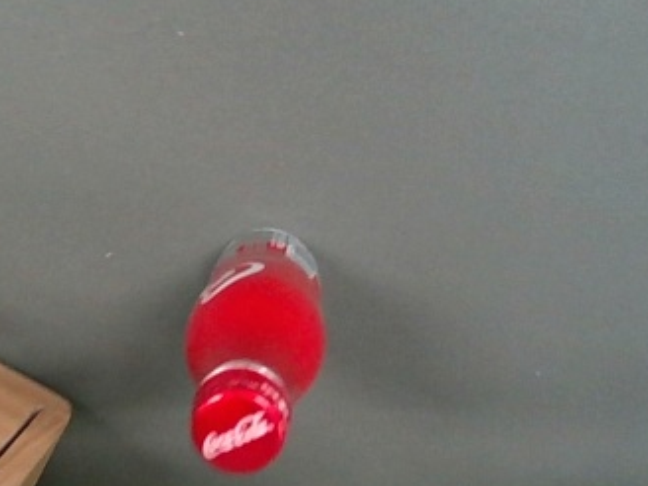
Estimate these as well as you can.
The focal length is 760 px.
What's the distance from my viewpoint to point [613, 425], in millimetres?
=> Looks like 414 millimetres.
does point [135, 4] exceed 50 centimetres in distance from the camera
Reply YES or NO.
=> NO
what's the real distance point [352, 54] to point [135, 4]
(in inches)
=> Somewhere around 4.1 inches.
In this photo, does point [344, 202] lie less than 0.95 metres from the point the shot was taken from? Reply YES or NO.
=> YES
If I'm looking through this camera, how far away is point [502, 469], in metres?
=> Looks like 0.416 metres.
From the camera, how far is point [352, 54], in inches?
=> That's 14.5 inches.
